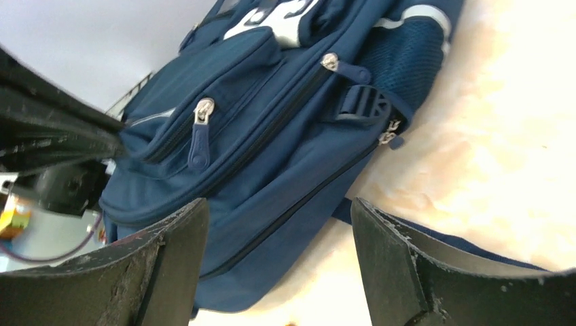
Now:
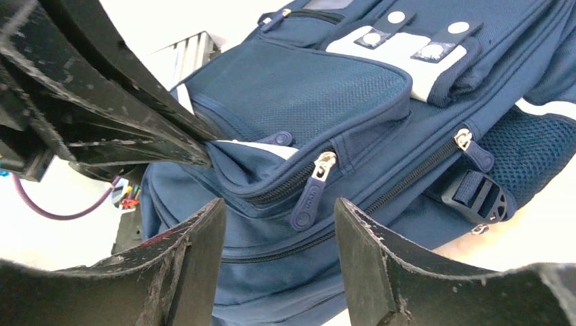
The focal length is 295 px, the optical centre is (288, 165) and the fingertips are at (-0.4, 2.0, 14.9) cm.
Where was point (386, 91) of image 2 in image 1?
[249, 43]
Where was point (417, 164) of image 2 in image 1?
[294, 92]
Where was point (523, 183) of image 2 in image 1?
[403, 83]
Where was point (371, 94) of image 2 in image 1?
[240, 50]
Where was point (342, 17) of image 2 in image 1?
[234, 10]
